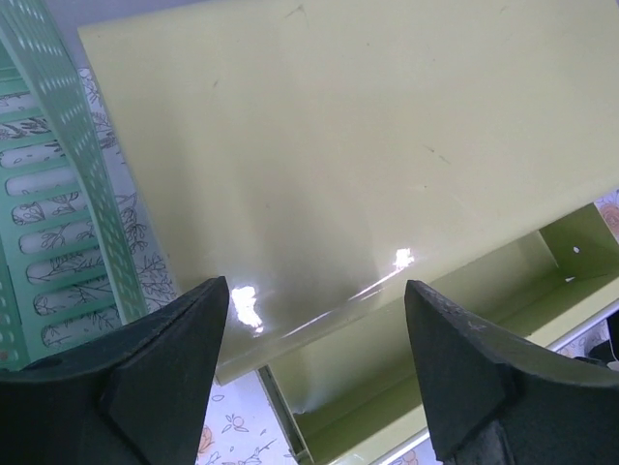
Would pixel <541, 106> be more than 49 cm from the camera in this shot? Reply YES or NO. NO
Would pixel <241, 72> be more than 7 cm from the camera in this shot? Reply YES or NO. YES
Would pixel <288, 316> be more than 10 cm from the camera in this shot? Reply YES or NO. YES
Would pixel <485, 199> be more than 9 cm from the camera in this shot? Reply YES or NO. YES
